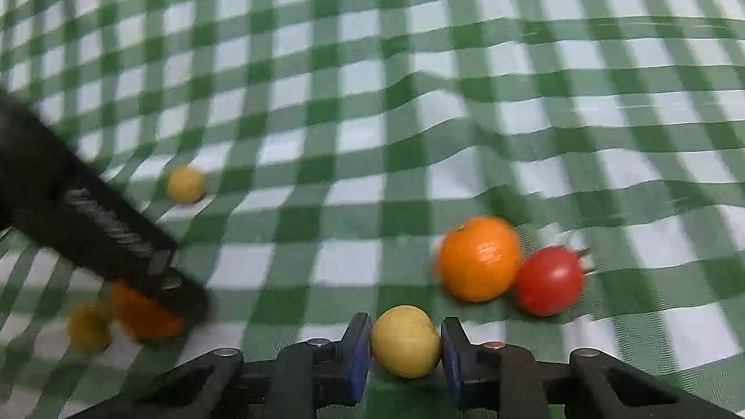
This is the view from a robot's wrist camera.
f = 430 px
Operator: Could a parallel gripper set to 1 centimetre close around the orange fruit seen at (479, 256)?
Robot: Nope.
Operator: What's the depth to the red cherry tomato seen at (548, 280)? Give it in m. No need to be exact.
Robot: About 0.17 metres.
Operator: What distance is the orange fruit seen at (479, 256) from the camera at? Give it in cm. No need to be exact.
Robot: About 18 centimetres.
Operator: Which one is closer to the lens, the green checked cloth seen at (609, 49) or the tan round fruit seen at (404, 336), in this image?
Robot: The tan round fruit.
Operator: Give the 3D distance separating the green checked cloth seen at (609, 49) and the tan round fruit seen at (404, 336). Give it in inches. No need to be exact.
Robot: About 11 inches.
